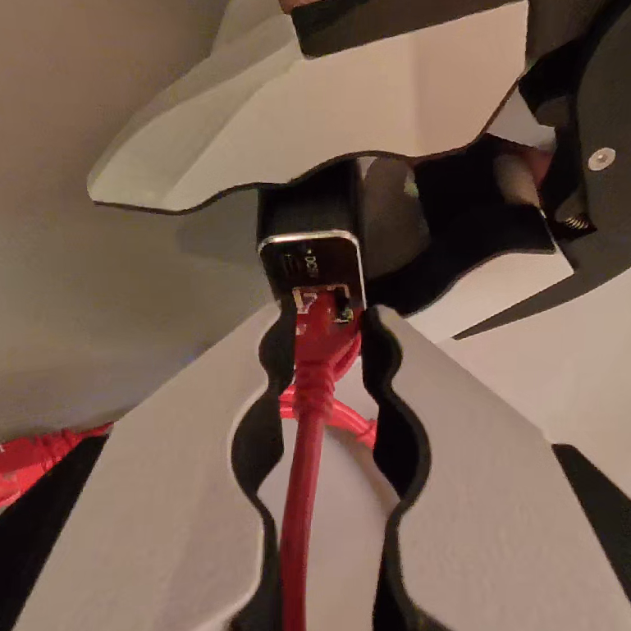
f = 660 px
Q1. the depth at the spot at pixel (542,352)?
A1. 11.4 inches

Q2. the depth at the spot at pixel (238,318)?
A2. 8.7 inches

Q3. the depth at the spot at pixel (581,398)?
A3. 11.9 inches

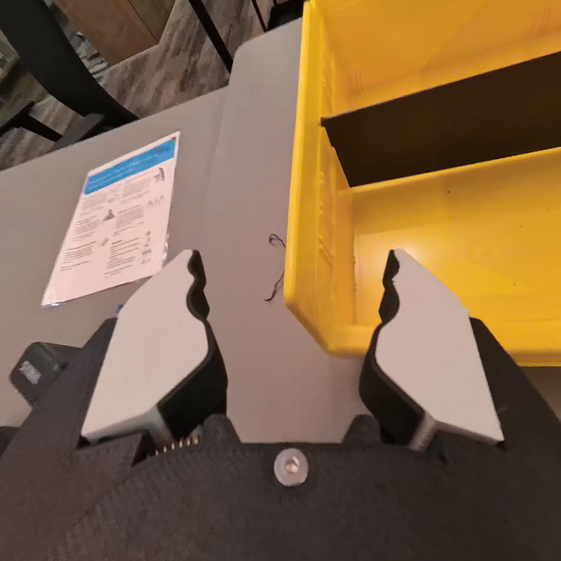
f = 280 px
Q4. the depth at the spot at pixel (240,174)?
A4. 12.7 inches

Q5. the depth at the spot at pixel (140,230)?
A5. 16.9 inches

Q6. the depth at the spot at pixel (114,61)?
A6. 103.0 inches

